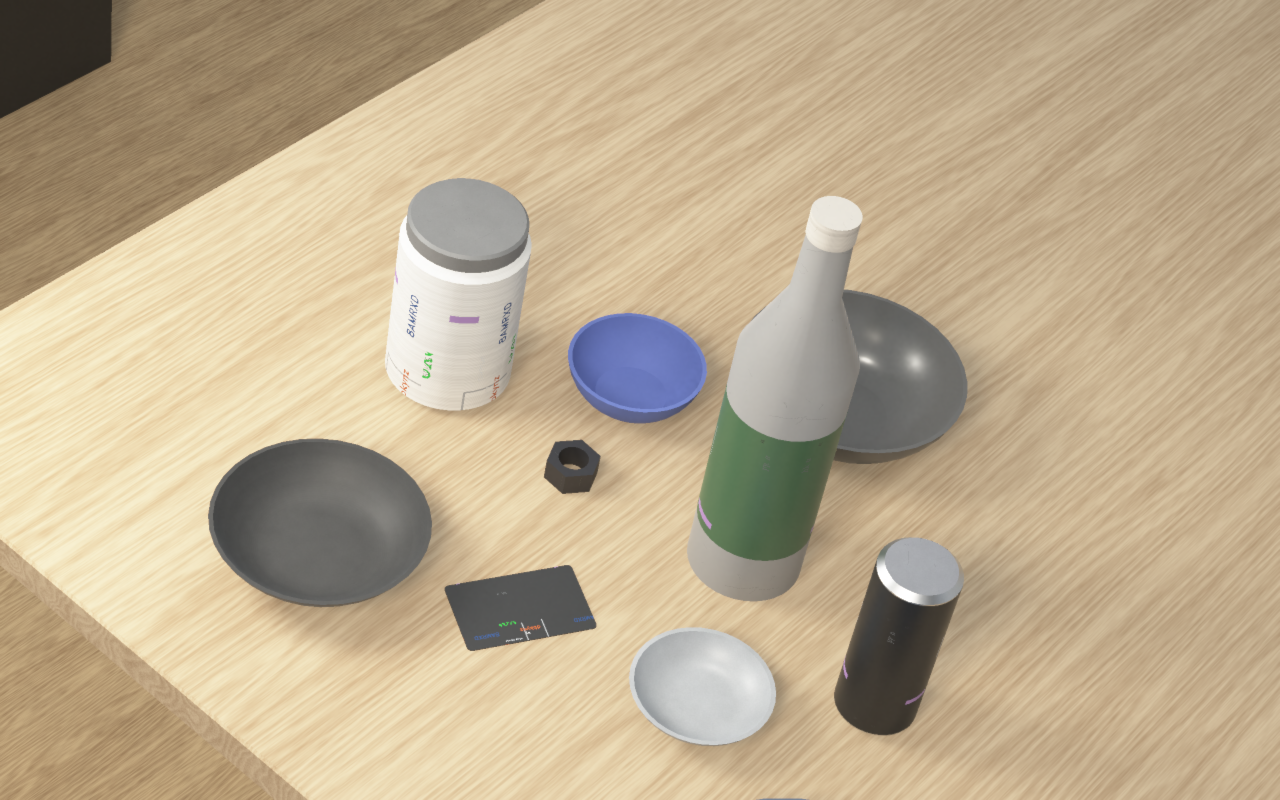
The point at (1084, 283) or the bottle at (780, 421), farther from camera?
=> point at (1084, 283)
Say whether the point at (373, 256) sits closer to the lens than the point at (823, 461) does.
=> no
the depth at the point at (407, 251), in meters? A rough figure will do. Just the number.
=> 1.7
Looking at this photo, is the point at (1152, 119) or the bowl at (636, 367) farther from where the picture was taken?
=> point at (1152, 119)
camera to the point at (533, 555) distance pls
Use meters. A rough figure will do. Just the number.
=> 1.7
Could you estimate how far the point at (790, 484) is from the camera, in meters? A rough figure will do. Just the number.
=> 1.6
